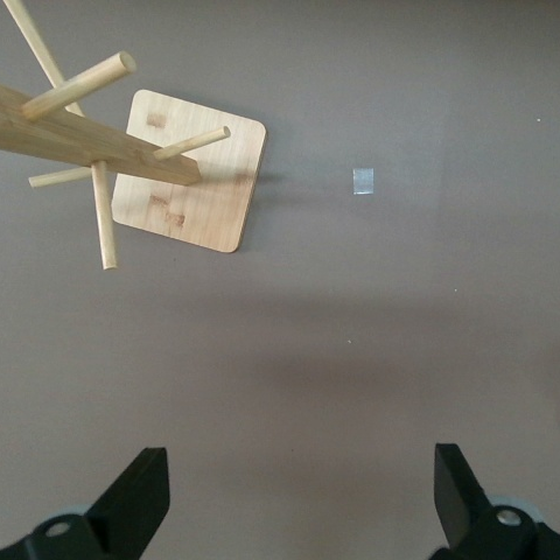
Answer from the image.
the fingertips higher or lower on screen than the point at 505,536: higher
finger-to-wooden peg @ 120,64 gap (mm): 193
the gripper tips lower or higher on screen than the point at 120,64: lower
